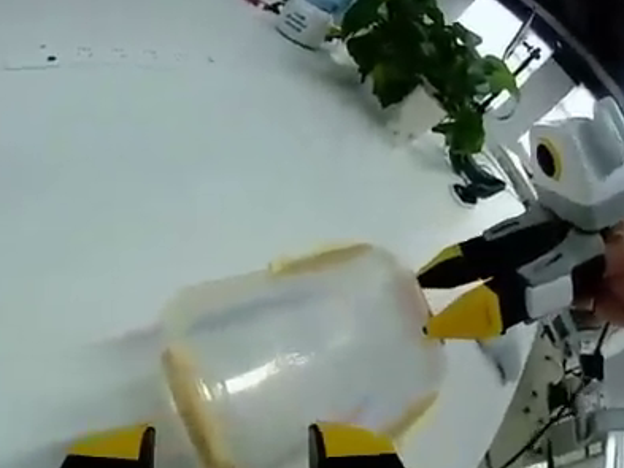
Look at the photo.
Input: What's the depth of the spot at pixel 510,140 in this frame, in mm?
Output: 4323 mm
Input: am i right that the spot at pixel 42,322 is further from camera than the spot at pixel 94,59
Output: No
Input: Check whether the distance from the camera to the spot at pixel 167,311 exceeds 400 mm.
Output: No
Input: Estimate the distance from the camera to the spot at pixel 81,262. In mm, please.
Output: 169 mm
